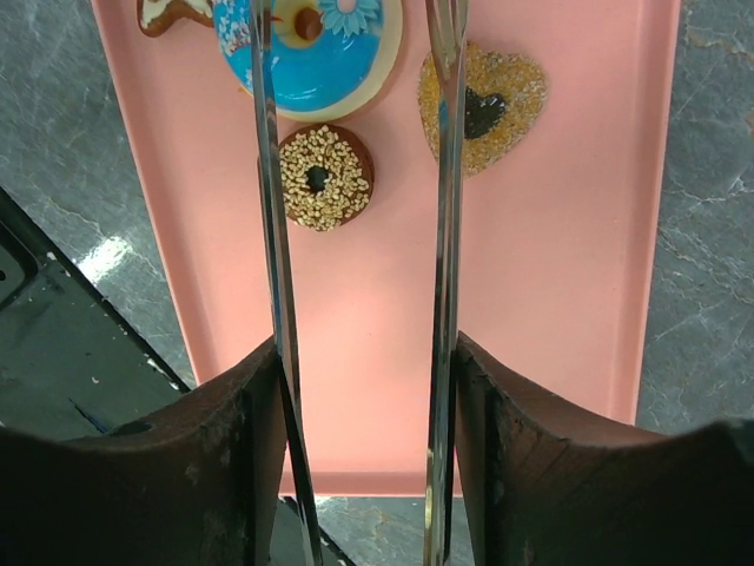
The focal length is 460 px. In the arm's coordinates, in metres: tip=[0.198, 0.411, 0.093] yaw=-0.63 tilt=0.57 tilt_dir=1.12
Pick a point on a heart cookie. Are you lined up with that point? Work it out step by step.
Heart cookie: pixel (485, 107)
Spot straight below the gripper: (387, 271)
Error right in the image ≈ 0.040 m
Error up in the image ≈ 0.072 m
Image right, in the arm's axes = (cos(yaw), sin(yaw)) = (cos(-0.63), sin(-0.63)) = (0.808, -0.589)
Image up, in the arm's axes = (-sin(yaw), cos(yaw)) = (0.589, 0.808)
Move = error right × image right + error up × image up = 0.040 × (0.808, -0.589) + 0.072 × (0.589, 0.808) = (0.075, 0.035) m
Target = tip + move = (0.198, 0.411) + (0.075, 0.035) = (0.273, 0.446) m
Distance to move = √(0.075² + 0.035²) = 0.083 m
Lined up (within 0.02 m)? 0.083 ≥ 0.02, so no
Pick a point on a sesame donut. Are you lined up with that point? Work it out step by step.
Sesame donut: pixel (318, 178)
Spot straight below the gripper: (387, 271)
Error right in the image ≈ -0.027 m
Error up in the image ≈ 0.046 m
Image right, in the arm's axes = (cos(yaw), sin(yaw)) = (cos(-0.63), sin(-0.63)) = (0.808, -0.589)
Image up, in the arm's axes = (-sin(yaw), cos(yaw)) = (0.589, 0.808)
Move = error right × image right + error up × image up = -0.027 × (0.808, -0.589) + 0.046 × (0.589, 0.808) = (0.005, 0.053) m
Target = tip + move = (0.198, 0.411) + (0.005, 0.053) = (0.203, 0.464) m
Distance to move = √(0.005² + 0.053²) = 0.053 m
Lined up (within 0.02 m)? 0.053 ≥ 0.02, so no
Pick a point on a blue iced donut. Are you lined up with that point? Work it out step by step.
Blue iced donut: pixel (309, 53)
Spot straight below the gripper: (387, 271)
Error right in the image ≈ -0.025 m
Error up in the image ≈ 0.091 m
Image right, in the arm's axes = (cos(yaw), sin(yaw)) = (cos(-0.63), sin(-0.63)) = (0.808, -0.589)
Image up, in the arm's axes = (-sin(yaw), cos(yaw)) = (0.589, 0.808)
Move = error right × image right + error up × image up = -0.025 × (0.808, -0.589) + 0.091 × (0.589, 0.808) = (0.033, 0.088) m
Target = tip + move = (0.198, 0.411) + (0.033, 0.088) = (0.231, 0.499) m
Distance to move = √(0.033² + 0.088²) = 0.094 m
Lined up (within 0.02 m)? 0.094 ≥ 0.02, so no
